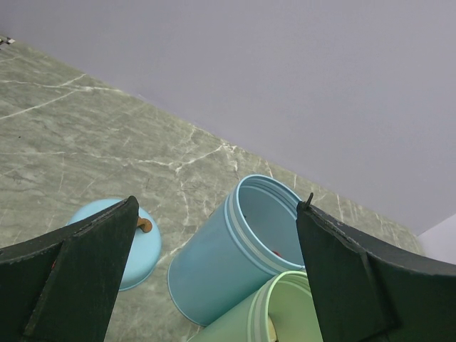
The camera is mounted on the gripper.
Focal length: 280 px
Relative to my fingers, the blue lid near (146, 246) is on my left.
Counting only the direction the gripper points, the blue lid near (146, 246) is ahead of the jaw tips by 5.8 centimetres.
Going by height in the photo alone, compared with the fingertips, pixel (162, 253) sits lower.
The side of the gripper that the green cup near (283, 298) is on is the right.
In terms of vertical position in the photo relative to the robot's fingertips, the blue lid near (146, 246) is further down.
